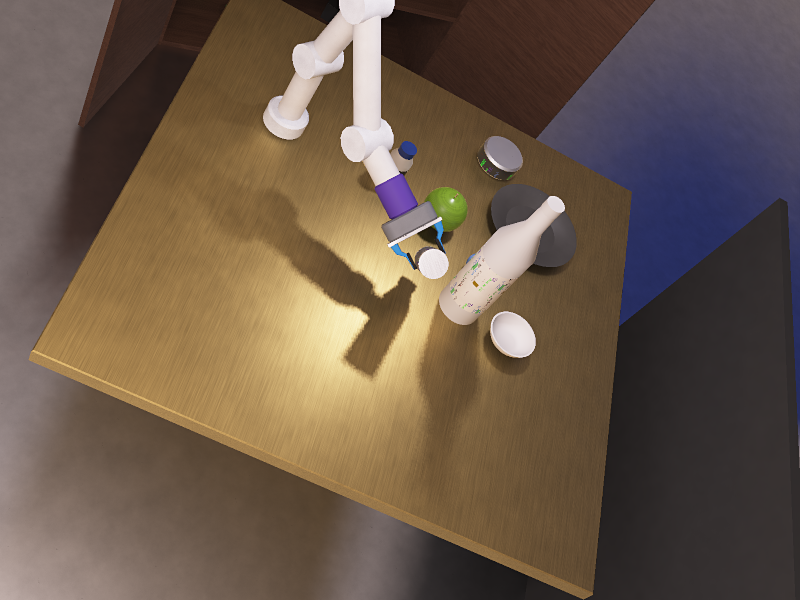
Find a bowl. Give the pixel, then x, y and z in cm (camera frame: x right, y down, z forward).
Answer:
(512, 335), at (19.3, 6.1, 169.4)

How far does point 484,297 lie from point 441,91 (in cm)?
54.4

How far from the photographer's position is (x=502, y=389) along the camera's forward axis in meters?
1.628

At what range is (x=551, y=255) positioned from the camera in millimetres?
1832

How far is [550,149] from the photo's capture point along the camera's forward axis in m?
2.006

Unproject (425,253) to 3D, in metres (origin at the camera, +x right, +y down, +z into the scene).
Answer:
(0.039, -0.070, 1.496)

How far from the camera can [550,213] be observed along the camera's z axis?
145.0 centimetres

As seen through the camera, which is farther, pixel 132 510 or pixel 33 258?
pixel 33 258

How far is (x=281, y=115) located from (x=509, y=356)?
0.560m

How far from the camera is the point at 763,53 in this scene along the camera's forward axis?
4027 millimetres

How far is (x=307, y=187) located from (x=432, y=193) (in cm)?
21.7

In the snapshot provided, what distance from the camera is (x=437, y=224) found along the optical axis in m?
1.554

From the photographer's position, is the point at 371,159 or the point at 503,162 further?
the point at 503,162

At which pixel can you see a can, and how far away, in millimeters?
(500, 158), 1868 millimeters

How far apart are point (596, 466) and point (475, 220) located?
49.1cm

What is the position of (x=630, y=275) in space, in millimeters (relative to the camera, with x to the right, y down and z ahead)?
(689, -73, 2957)

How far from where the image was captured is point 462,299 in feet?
5.292

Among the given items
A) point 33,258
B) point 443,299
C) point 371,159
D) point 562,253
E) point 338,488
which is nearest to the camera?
point 338,488

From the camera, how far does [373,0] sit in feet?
4.725
